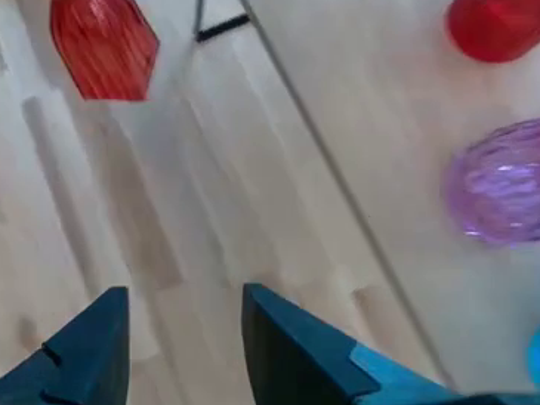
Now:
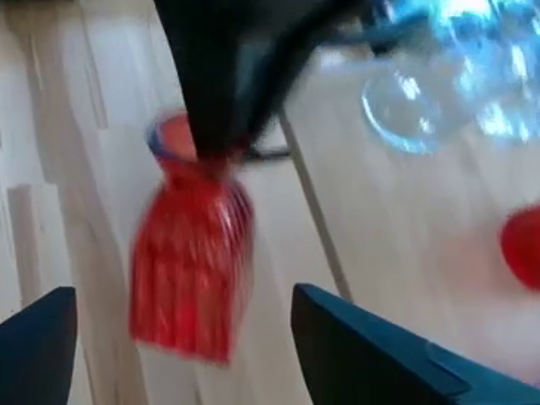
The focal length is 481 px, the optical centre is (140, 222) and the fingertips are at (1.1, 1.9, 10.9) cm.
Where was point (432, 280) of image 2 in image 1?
[382, 76]
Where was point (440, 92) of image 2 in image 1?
out of view
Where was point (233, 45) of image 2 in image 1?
out of view
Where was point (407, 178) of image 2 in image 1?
out of view
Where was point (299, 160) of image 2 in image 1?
[254, 15]
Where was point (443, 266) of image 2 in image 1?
[391, 62]
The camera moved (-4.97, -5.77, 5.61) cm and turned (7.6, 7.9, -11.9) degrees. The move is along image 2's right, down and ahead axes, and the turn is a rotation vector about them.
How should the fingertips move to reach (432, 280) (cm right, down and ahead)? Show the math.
Match in image 1: (382, 76)
Lens distortion: small
Without the rotation = (382, 76) rotated by (-7.6, -7.9, 11.9) degrees = (316, 191)
Shift in x = 316 - 432 = -116 px
Pixels from centre = 316 - 140 = 176 px
Depth = (focal length * move right - pixels from centre * move ahead) / shift = (481 * (-4.97) - 176 * 5.61) / (-116) = (-2390.57 - 987.36) / (-116) = -3377.93 / (-116) = 29.1 cm
Right of the camera = (x - centre x) * depth / focal length = (432 - 140) * 29.1 / 481 = 17.7 cm
Down from the camera = (y - centre y) * depth / focal length = (280 - 222) * 29.1 / 481 = 3.5 cm
Offset = (right, down, depth) - fingertips = (17.7, 3.5, 29.1) - (1.1, 1.9, 10.9) = (16.6, 1.6, 18.2) cm
Between the fingers? no
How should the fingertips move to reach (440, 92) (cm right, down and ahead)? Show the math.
Match in image 1: out of view, so can't triangulate
Depth by eye ~ 26.4 cm
Right of the camera = (x - centre x) * depth / focal length = (440 - 140) * 26.4 / 481 = 16.5 cm
Down from the camera = (y - centre y) * depth / focal length = (92 - 222) * 26.4 / 481 = -7.1 cm
Offset = (right, down, depth) - fingertips = (16.5, -7.1, 26.4) - (1.1, 1.9, 10.9) = (15.4, -9.0, 15.5) cm
Between the fingers? no
